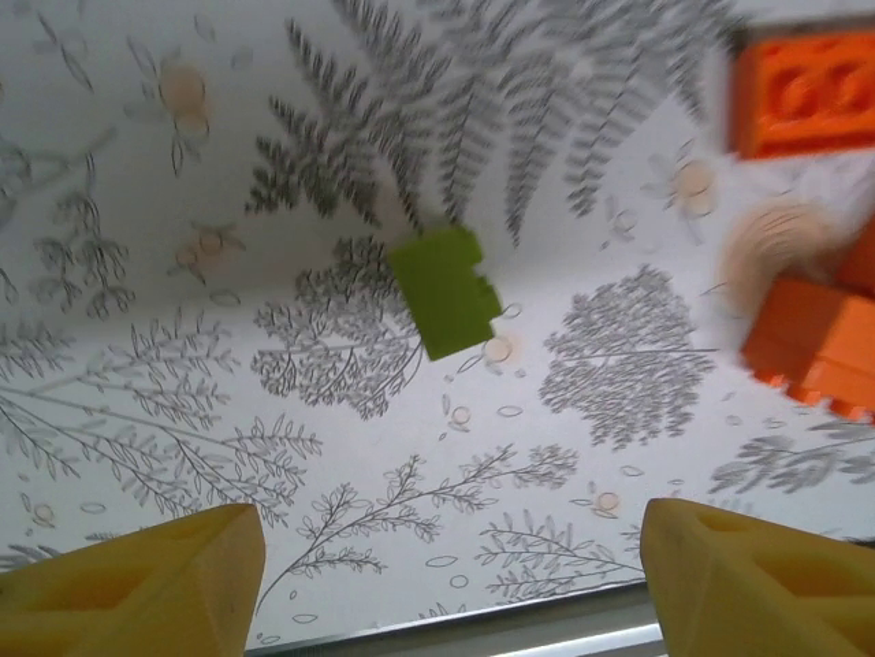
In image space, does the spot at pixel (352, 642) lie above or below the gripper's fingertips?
Below.
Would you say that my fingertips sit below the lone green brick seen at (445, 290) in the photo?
Yes.
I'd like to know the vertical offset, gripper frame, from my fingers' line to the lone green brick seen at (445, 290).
Up 0.8 inches.
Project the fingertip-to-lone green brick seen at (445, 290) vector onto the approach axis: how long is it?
2.4 inches.
